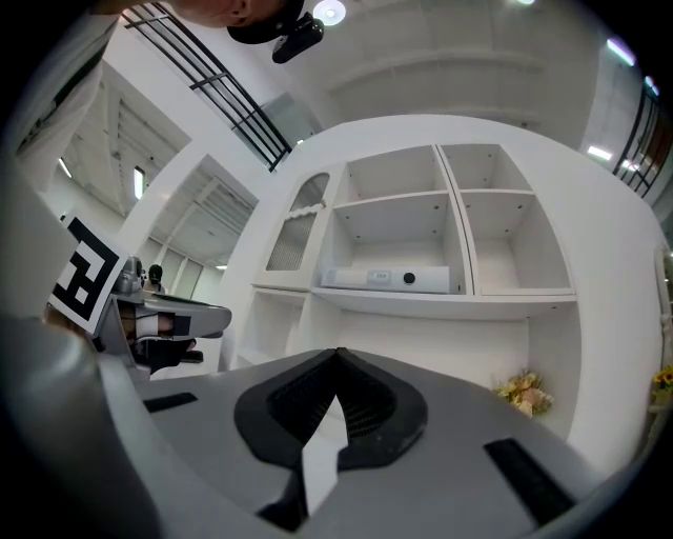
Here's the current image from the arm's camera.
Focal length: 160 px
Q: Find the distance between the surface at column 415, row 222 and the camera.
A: about 20.8 inches
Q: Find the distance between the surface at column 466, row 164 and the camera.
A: about 19.4 inches
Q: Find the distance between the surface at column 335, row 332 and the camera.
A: about 22.5 inches
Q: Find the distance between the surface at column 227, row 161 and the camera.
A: about 50.1 inches
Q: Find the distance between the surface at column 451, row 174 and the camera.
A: about 15.7 inches
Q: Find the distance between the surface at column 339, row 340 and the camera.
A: about 23.1 inches
